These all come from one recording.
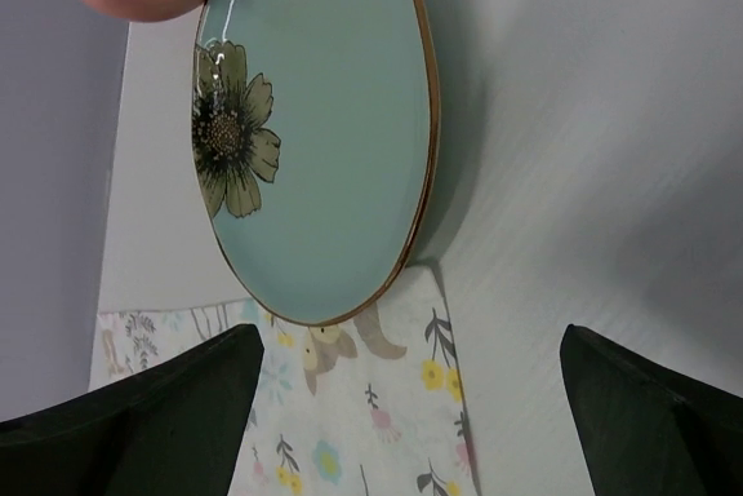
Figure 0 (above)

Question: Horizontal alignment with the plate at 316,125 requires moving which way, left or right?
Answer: left

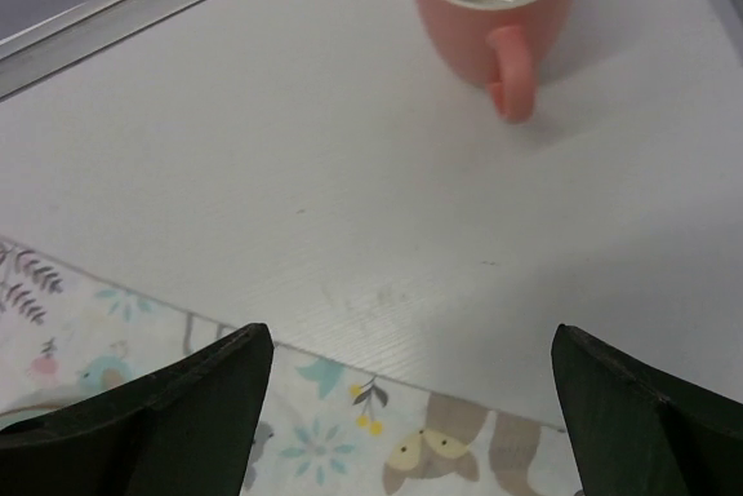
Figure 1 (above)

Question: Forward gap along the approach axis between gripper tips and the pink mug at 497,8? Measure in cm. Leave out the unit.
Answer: 13.5

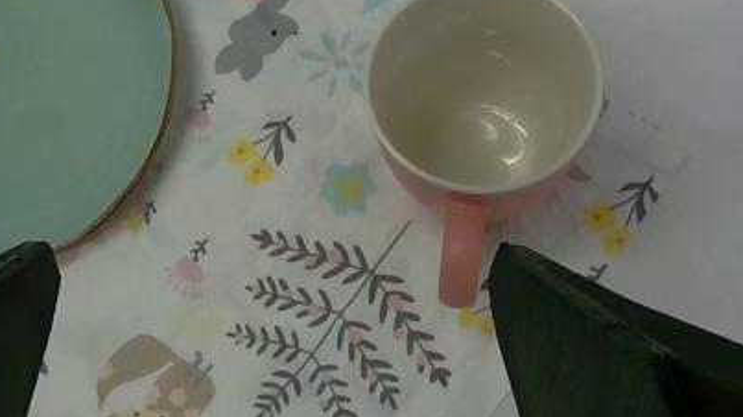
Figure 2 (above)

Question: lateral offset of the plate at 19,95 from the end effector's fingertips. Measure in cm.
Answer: left: 14.2

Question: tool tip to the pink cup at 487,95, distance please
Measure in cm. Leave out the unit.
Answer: 22.0

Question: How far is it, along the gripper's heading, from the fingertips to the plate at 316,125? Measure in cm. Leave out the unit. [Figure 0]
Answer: 13.9

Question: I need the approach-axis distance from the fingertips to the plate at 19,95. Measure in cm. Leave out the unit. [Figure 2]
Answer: 21.2

